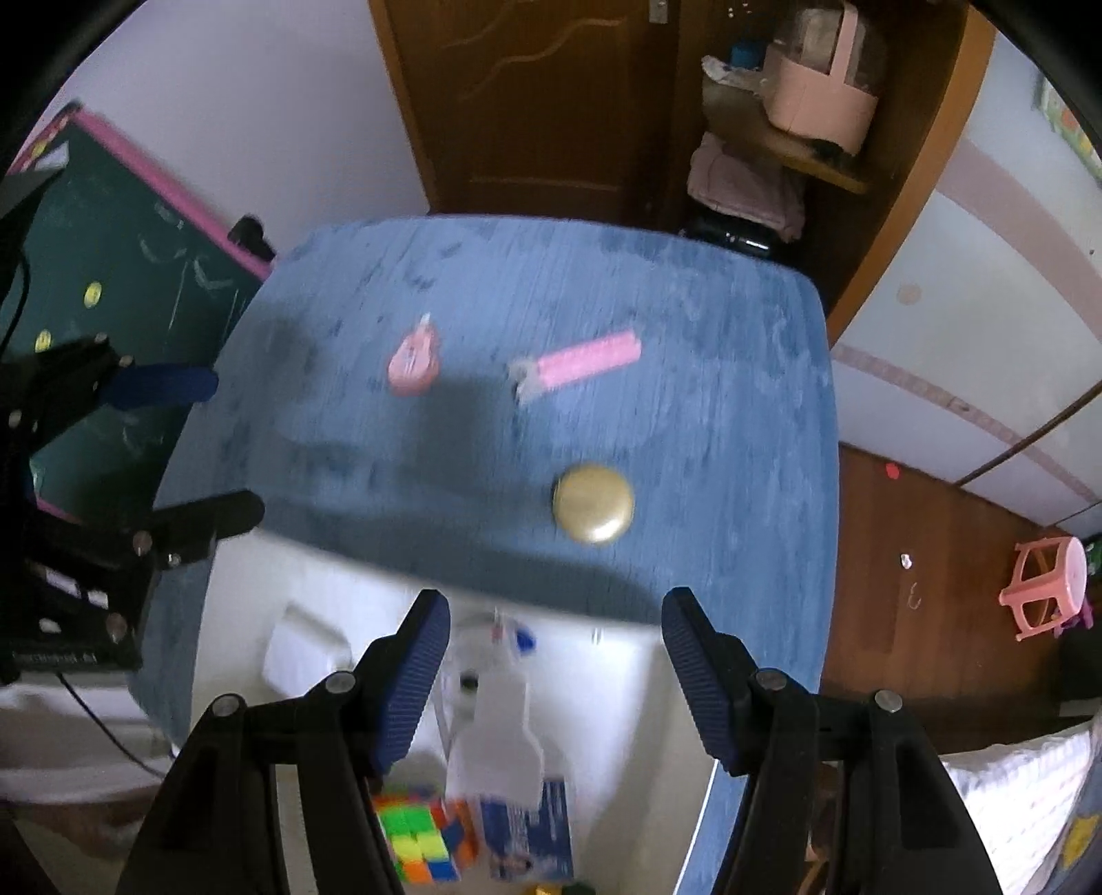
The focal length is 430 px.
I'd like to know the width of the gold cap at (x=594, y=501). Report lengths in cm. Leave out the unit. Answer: 5.3
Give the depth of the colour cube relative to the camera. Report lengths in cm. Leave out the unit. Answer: 17.4
